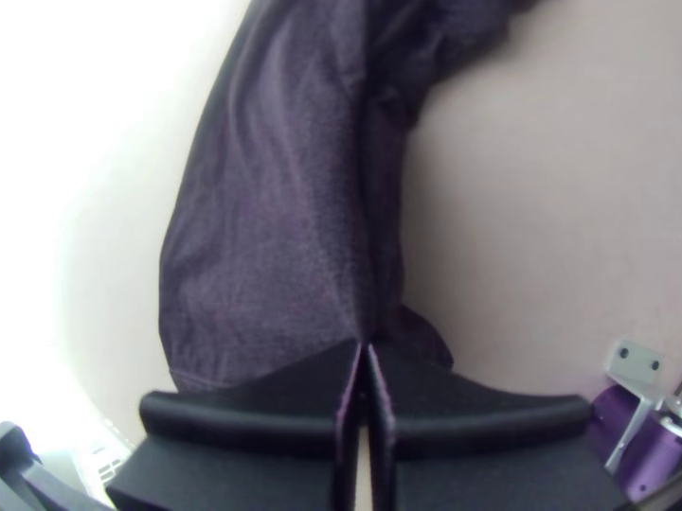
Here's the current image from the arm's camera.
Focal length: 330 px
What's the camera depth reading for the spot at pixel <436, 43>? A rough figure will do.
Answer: 0.20m.
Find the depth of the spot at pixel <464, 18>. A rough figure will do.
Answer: 0.19m.
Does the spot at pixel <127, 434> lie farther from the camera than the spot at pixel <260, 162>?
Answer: Yes.
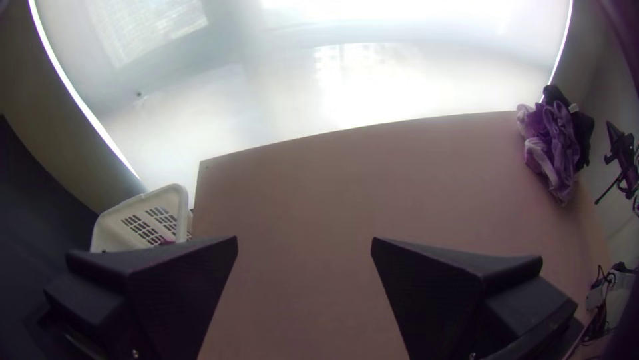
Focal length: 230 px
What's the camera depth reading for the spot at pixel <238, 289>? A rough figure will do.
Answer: 0.35m.
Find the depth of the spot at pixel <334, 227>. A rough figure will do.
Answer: 0.40m.
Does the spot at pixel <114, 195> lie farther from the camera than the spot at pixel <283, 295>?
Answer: Yes.
